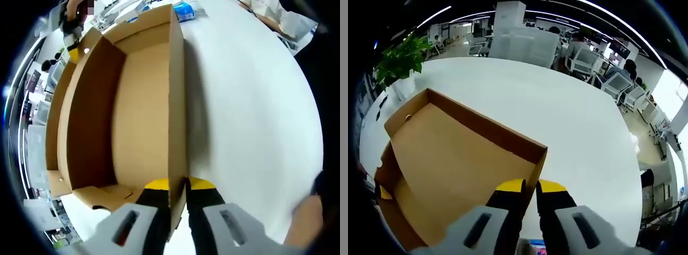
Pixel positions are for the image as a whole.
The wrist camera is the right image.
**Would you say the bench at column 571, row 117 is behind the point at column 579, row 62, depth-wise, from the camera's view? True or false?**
false

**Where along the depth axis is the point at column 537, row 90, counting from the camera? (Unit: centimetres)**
42.4 centimetres

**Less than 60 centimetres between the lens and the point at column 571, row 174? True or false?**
true

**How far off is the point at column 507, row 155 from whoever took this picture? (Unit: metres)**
0.167 metres

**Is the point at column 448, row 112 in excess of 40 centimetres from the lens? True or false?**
false

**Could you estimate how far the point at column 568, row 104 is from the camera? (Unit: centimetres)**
39.8 centimetres

